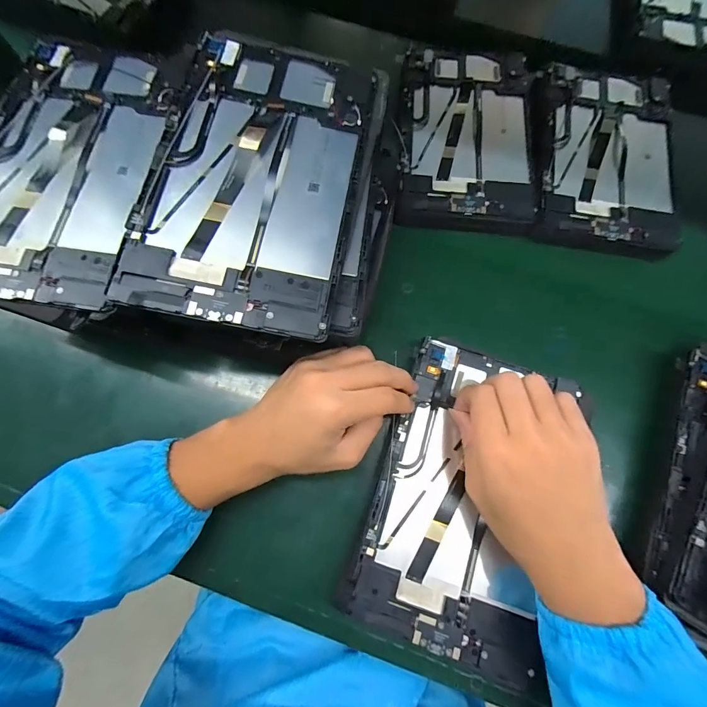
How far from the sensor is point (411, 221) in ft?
1.224

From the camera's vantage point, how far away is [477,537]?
0.293m

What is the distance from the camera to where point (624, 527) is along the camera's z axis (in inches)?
12.42

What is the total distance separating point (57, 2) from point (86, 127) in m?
0.352

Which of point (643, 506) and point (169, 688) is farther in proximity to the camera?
point (169, 688)

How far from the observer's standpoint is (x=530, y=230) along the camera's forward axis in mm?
376

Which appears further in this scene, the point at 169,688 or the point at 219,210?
the point at 169,688

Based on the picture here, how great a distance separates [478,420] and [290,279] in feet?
0.559

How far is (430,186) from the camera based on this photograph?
38.9 cm

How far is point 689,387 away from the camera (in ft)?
1.070

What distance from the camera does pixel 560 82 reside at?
43.2 cm

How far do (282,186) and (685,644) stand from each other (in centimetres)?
39.9

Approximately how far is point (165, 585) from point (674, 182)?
4.769 ft

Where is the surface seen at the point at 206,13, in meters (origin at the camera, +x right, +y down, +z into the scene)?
(-0.200, -0.461, 0.483)

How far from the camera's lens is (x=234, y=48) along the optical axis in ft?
0.963

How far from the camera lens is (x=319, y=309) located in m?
0.245

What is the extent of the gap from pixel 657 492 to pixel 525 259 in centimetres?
24.5

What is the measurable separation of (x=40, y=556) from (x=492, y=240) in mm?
469

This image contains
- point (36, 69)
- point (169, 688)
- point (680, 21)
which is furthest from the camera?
point (680, 21)

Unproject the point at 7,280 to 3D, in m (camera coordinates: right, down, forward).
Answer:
(-0.244, -0.051, 0.251)

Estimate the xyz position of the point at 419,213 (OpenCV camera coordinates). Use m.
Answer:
(0.070, -0.148, 0.376)

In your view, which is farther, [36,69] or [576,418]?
[36,69]

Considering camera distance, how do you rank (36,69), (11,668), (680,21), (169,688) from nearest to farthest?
1. (11,668)
2. (36,69)
3. (169,688)
4. (680,21)
